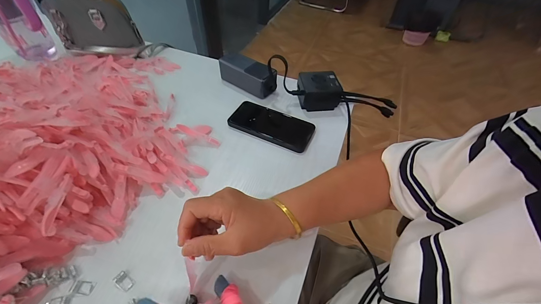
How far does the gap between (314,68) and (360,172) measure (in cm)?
199.1

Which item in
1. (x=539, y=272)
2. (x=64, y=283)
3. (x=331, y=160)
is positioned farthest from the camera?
(x=331, y=160)

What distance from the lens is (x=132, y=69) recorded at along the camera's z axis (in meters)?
0.595

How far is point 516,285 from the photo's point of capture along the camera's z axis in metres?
0.176

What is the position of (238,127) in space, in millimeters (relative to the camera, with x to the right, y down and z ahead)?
(-60, -47, 468)

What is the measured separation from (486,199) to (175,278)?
0.339 meters

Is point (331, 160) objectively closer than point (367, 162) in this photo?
No

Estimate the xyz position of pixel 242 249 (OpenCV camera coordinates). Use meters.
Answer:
(-0.029, 0.101, 0.256)

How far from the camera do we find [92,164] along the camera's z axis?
350mm

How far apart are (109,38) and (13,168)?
1.287 feet

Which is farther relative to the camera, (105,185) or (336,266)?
(336,266)

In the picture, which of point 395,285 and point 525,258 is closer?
point 525,258

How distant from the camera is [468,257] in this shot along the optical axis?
20.1 cm

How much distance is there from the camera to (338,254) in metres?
0.467

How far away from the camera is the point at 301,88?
0.520 metres

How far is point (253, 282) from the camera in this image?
11.96 inches

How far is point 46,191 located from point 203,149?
0.215 m

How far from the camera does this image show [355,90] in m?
2.154

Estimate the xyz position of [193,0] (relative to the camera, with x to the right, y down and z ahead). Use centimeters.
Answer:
(-43.1, -85.2, 138.8)

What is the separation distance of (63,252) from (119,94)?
28.9cm

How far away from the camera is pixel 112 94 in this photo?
1.531ft

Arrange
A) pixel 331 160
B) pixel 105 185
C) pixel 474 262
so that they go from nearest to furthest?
1. pixel 474 262
2. pixel 105 185
3. pixel 331 160

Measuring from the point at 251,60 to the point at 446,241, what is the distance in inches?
18.50
